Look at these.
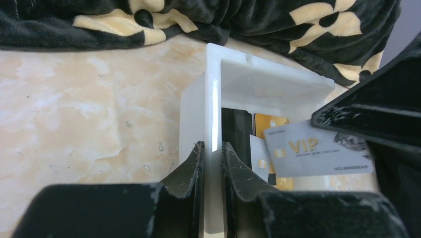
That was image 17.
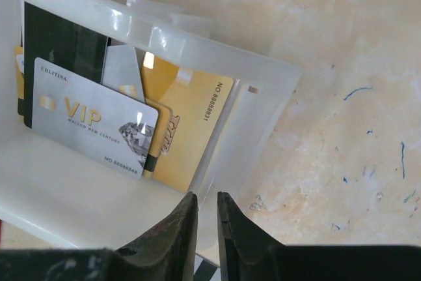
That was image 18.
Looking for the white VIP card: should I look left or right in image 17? Right.
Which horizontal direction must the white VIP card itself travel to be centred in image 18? Right.
